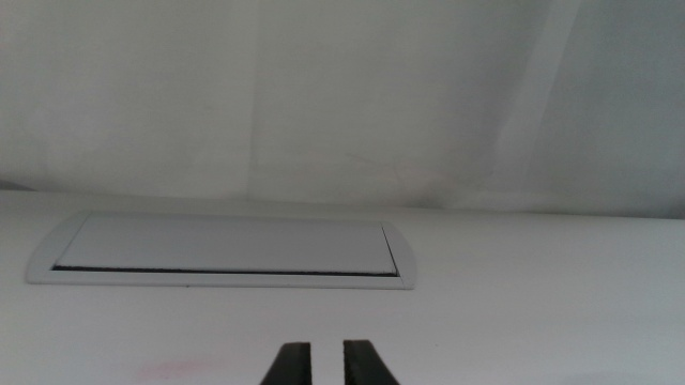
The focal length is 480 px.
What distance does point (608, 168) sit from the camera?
0.59 m

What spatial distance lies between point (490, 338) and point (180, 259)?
273mm

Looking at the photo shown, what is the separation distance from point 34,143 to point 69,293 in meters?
0.21

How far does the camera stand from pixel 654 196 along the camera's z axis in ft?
2.04

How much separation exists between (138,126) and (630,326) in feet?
1.64

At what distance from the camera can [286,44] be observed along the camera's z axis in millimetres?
470

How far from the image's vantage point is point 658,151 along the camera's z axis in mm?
596

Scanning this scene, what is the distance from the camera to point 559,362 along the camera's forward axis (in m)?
0.37

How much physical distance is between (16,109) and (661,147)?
723 mm

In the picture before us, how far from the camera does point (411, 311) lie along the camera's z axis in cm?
40.2

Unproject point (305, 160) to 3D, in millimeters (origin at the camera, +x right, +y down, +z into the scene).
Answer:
(-47, -38, 540)

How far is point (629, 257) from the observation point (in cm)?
51.9

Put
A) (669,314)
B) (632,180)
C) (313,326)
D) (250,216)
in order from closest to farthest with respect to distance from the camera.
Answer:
(313,326) < (669,314) < (250,216) < (632,180)

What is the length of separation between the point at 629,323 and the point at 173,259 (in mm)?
401

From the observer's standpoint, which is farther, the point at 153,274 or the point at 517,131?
the point at 517,131

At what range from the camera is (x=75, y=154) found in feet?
1.69

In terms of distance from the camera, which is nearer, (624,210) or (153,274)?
(153,274)

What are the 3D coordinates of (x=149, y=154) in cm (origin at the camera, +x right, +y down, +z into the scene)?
(-21.2, -4.3, 52.0)

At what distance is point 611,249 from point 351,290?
0.31 metres

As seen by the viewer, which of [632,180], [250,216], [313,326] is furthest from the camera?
[632,180]

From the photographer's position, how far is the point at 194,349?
1.122ft

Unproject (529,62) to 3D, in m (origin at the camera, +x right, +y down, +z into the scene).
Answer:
(0.188, -0.138, 0.505)

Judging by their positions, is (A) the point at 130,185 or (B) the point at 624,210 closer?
(A) the point at 130,185
